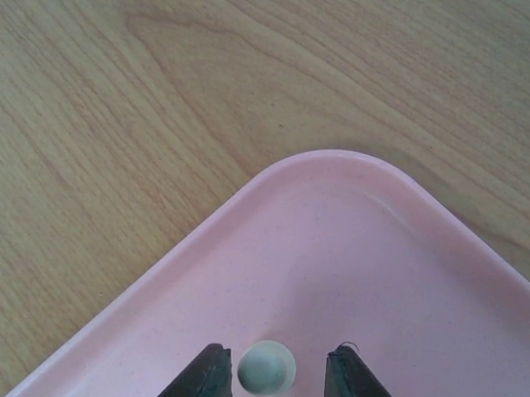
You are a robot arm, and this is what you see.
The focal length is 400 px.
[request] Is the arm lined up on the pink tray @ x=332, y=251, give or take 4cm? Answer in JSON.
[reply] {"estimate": true}
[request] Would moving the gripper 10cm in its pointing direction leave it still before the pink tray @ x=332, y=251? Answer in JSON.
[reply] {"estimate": false}
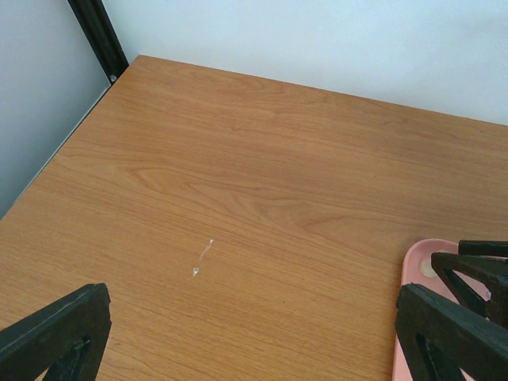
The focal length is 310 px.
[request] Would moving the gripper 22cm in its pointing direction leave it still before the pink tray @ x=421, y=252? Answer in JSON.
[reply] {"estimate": false}
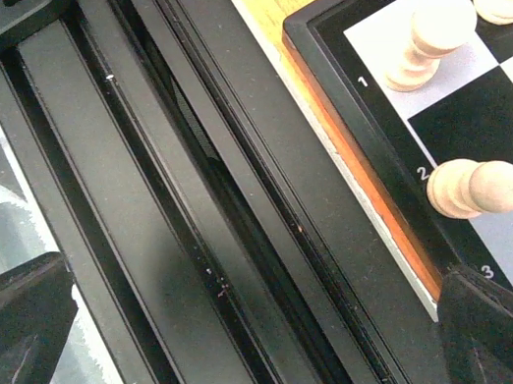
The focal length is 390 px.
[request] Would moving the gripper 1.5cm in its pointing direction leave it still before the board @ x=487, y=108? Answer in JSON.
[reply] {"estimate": true}
